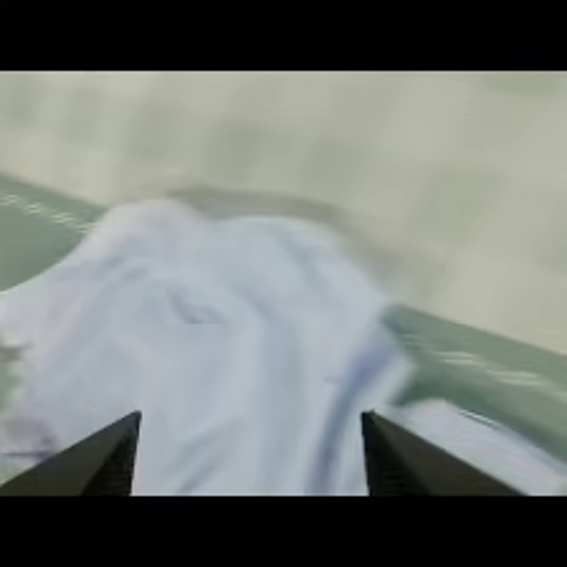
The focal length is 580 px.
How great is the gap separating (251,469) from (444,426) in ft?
0.428

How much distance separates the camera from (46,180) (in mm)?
527

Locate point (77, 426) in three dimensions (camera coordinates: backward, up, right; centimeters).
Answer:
(-47.1, -9.1, -13.7)

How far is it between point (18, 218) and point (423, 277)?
38.5cm

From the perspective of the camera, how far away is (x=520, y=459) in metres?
0.320

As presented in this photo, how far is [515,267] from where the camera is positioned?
32.0cm

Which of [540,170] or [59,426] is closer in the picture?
[540,170]

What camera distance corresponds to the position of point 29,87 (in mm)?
535

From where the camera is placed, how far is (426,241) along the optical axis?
0.345m

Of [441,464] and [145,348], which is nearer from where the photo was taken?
[441,464]

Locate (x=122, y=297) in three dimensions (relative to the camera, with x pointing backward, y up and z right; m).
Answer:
(-0.459, 0.014, -0.098)

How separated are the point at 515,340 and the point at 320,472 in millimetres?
145

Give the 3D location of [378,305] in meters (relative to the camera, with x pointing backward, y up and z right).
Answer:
(-0.363, 0.006, 0.083)

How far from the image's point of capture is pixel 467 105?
32.5 cm

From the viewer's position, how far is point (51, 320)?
494mm

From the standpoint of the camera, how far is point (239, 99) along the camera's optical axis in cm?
40.8

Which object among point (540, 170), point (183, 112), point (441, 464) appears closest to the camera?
point (441, 464)

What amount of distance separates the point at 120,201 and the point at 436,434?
0.303 m

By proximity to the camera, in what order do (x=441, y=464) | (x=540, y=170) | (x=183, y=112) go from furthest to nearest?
(x=183, y=112)
(x=540, y=170)
(x=441, y=464)

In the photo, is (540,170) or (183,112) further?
(183,112)

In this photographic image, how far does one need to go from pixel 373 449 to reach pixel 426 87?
241mm

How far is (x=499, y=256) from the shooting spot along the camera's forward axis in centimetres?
32.4

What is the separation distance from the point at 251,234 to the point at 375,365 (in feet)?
0.415
